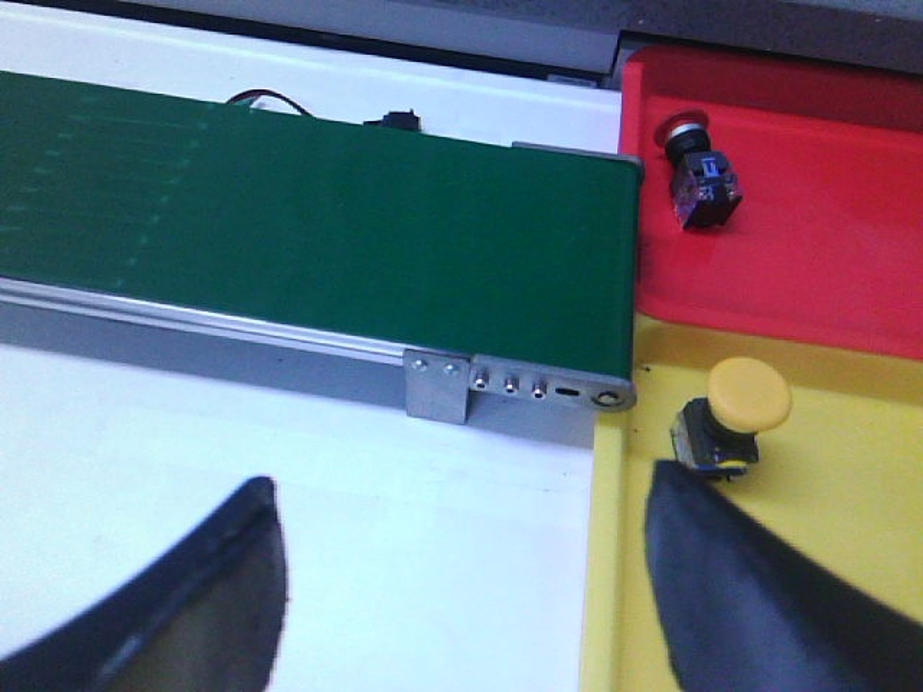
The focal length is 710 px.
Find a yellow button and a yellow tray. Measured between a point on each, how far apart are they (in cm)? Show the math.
Yellow button: pixel (747, 395), depth ≈ 32.4 cm
Yellow tray: pixel (834, 483), depth ≈ 38.2 cm
Difference in the image plane ≈ 8.7 cm
Depth difference = 38.2 - 32.4 = 5.8 cm
Straight-line distance = √(difference in the image plane² + depth difference²) = √(8.7² + 5.8²) = 10.5 cm
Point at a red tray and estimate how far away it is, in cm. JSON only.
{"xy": [815, 263], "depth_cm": 46.4}
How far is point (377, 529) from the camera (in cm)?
36.4
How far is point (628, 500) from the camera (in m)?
0.375
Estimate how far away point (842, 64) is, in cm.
51.4
